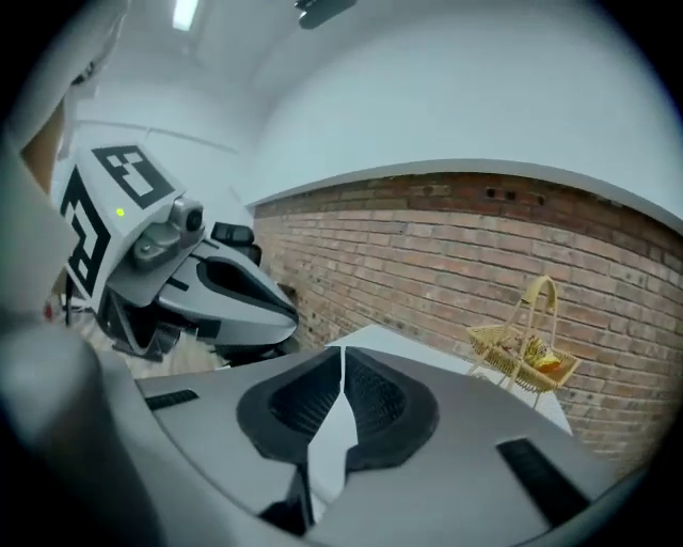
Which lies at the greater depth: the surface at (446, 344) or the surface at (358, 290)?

the surface at (358, 290)

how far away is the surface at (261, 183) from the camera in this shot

1.43 m

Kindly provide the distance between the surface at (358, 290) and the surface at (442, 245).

0.44 m

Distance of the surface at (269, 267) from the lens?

1.50 m

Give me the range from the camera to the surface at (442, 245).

0.55 m

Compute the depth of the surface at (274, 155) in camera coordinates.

1.27 m

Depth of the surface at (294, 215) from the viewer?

1.22 m

